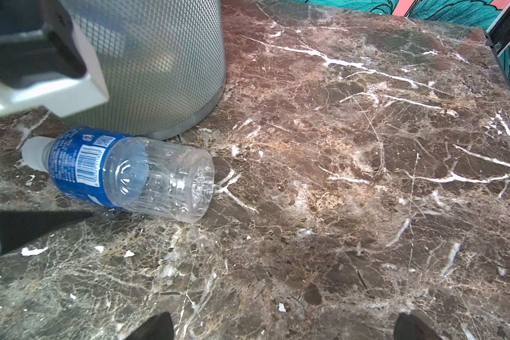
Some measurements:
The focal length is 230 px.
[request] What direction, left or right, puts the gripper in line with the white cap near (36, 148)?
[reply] left
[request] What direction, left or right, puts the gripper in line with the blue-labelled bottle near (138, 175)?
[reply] left
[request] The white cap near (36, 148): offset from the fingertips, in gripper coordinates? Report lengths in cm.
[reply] left by 19.8 / up by 3.7 / forward by 12.4
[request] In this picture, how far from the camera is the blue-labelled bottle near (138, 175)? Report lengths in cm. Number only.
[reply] 19.1
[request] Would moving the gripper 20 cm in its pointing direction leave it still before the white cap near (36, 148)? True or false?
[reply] False
